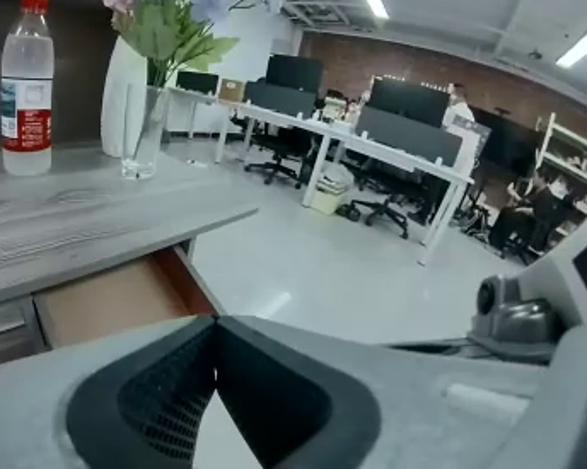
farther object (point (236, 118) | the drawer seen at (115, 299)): Point (236, 118)
